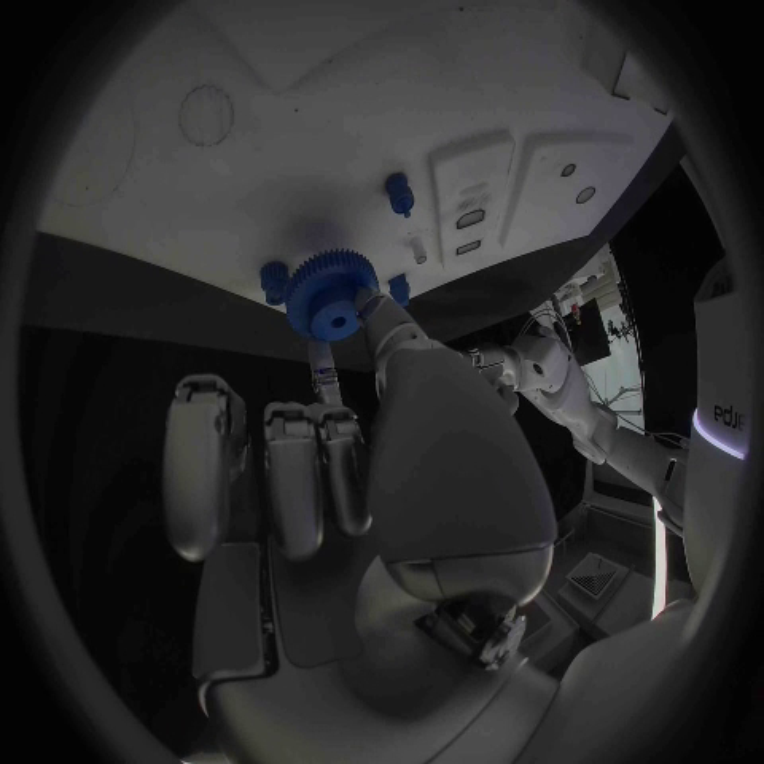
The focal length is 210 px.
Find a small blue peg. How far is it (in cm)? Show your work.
Position in the image: (398, 191)
Edge pixels: (392, 174), (408, 216)
Size in pixels = √((408 - 392)² + (216 - 174)²) = 45 px
Physical size ≈ 2.3 cm
Depth = focal length × physical size / size in pixels = 210 × 2.3 / 45 = 10.7 cm
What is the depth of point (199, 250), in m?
0.094
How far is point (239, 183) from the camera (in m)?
0.074
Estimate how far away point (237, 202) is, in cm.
8.2
